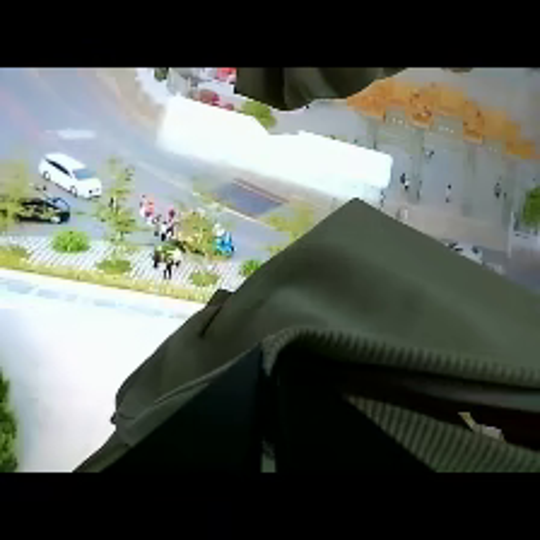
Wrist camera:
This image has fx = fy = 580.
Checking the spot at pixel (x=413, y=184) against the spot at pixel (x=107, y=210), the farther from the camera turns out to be the spot at pixel (x=413, y=184).
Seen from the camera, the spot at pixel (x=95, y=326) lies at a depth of 41.7 cm.
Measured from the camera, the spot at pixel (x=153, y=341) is 42.8 cm away.
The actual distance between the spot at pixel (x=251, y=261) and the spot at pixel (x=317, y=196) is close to 7.9 cm.
